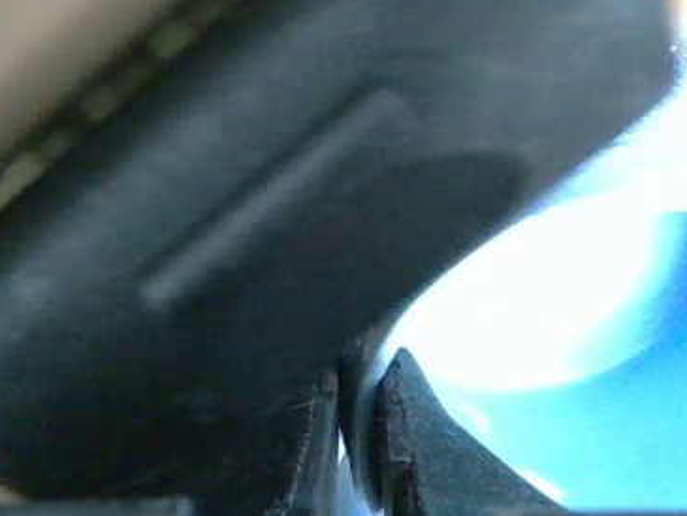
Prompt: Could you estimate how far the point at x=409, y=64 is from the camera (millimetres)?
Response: approx. 78mm

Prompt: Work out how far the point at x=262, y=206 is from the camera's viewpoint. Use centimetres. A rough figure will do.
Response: approx. 8cm

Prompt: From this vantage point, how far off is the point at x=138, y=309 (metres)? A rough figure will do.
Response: approx. 0.09m

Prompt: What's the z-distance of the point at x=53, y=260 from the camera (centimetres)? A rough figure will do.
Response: approx. 9cm

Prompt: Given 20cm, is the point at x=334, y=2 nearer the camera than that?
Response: yes

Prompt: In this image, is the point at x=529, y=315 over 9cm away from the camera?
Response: yes

